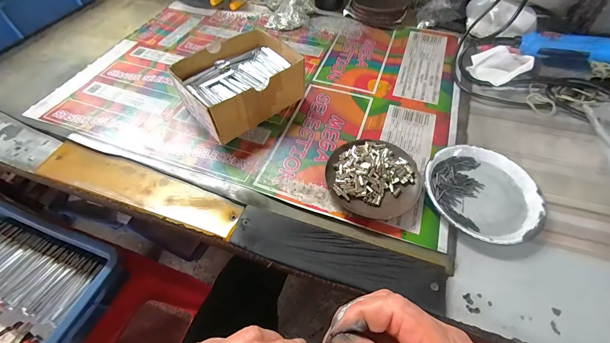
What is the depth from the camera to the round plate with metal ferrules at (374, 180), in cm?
34.5
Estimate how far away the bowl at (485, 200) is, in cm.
34.0
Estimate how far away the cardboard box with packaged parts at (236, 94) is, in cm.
41.7
